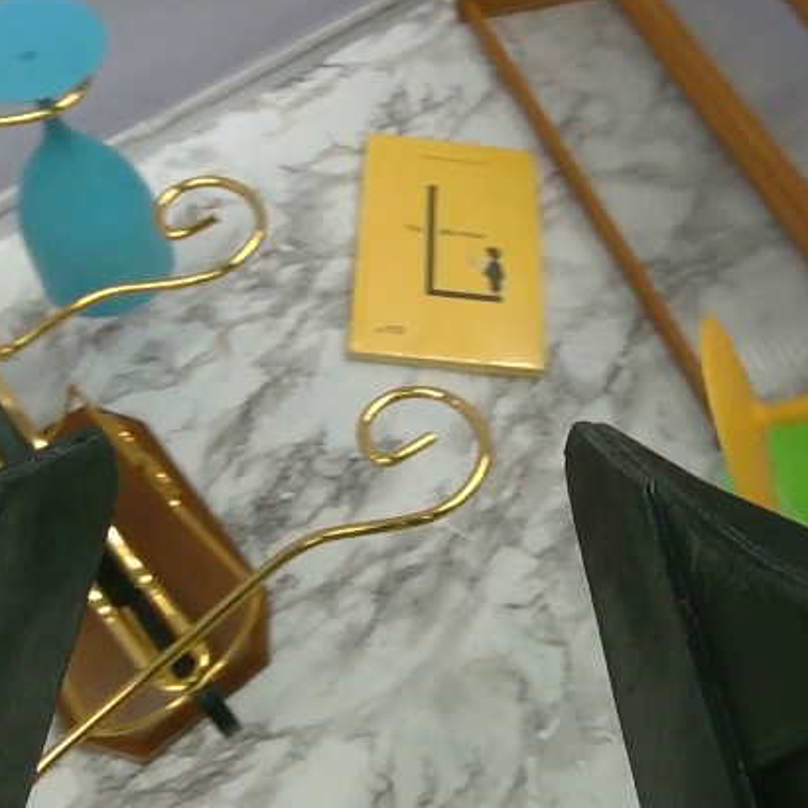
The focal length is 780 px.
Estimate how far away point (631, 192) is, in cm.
68.6
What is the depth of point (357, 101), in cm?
70.7
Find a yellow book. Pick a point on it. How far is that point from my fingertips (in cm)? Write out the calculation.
Where the fingertips would meet: pixel (340, 441), depth: about 14.9 cm
Yellow book: pixel (446, 276), depth: about 60.8 cm
Forward = object depth - fingertip depth = 60.8 - 14.9 = 45.9 cm
Right of the fingertips: about 6.1 cm
Down from the fingertips: about -7.2 cm
Total distance = sqrt(forward^2 + right^2 + down^2) = sqrt(45.9^2 + 6.1^2 + (-7.2)^2) = 46.9 cm
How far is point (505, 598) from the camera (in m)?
0.512
